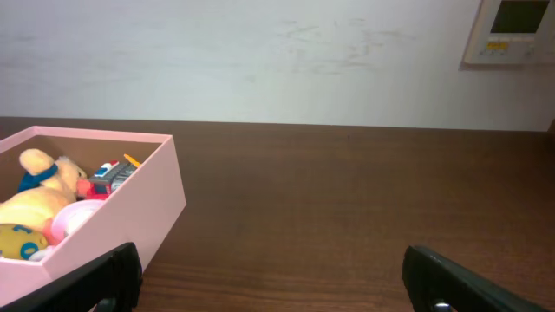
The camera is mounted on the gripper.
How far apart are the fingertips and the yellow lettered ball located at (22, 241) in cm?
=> 27cm
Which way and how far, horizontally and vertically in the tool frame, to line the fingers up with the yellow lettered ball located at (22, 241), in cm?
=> left by 22cm / down by 10cm
